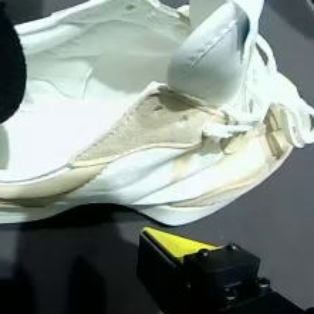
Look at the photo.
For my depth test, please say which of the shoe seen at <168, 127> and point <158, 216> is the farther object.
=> point <158, 216>
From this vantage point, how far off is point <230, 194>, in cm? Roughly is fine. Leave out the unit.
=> 20
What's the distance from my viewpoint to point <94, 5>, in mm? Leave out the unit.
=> 116
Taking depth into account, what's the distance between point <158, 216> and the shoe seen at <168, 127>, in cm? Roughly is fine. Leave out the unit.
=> 9
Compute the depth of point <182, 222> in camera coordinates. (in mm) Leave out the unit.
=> 207
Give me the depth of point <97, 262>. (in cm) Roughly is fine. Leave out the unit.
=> 19
